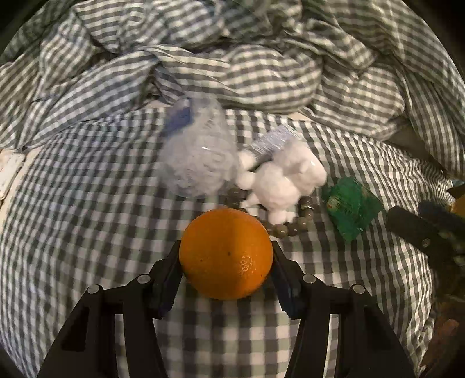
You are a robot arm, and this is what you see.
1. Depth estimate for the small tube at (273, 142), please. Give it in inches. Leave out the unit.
7.6
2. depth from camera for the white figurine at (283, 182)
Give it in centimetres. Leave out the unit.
13.3
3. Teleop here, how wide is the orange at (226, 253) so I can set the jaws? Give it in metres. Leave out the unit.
0.051
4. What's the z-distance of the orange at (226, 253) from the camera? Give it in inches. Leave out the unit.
3.3
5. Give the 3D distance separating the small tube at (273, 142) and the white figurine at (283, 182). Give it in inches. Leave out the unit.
3.2
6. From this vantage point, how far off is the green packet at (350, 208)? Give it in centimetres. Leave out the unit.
12.6
